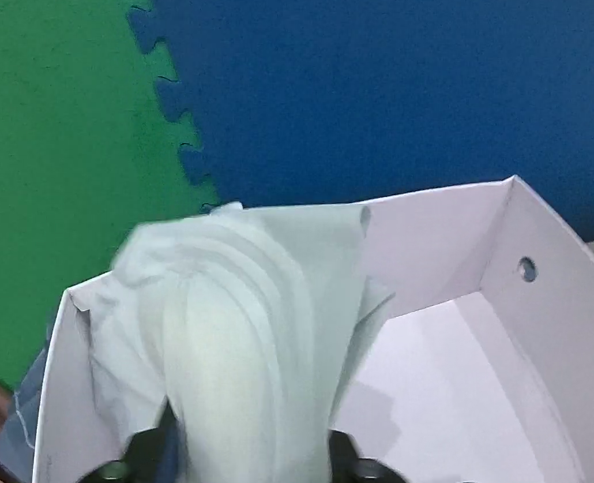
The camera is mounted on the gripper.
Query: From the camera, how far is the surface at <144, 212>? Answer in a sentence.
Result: The surface at <144, 212> is at a depth of 14.2 in.
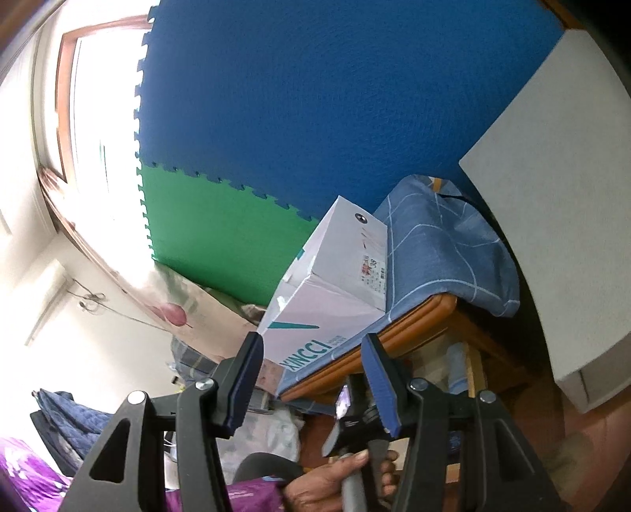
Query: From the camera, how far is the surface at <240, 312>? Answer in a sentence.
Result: The surface at <240, 312> is at a depth of 41.8 in.
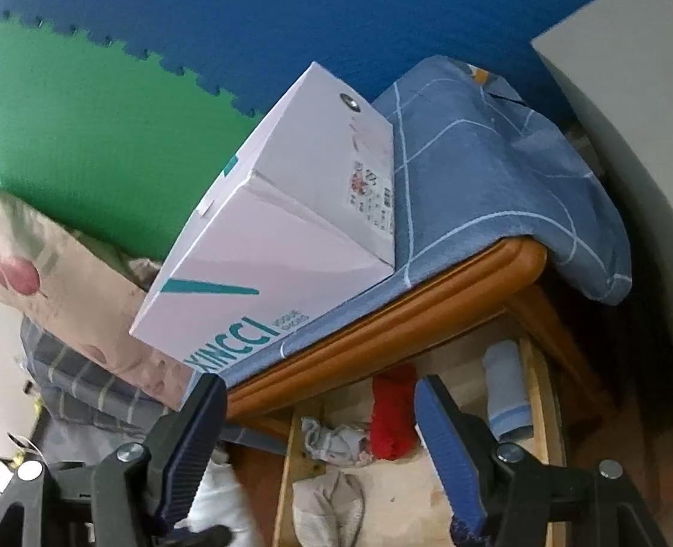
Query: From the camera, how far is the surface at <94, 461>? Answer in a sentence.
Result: The surface at <94, 461> is at a depth of 38.0 in.
